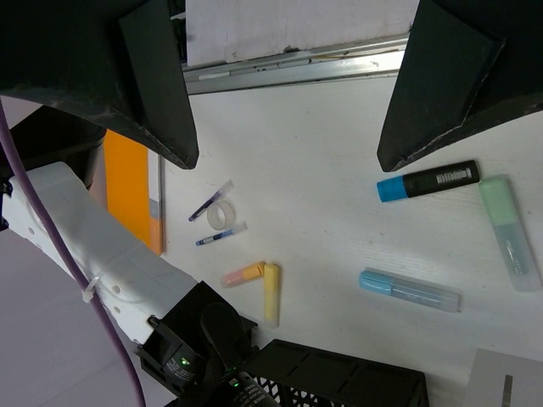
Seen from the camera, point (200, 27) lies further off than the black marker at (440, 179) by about 18cm.
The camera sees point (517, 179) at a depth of 32cm.
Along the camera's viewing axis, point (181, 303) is 28cm out.
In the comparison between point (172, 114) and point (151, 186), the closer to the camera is point (172, 114).
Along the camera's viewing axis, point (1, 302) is 71cm out.
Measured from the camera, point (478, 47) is 8cm away.
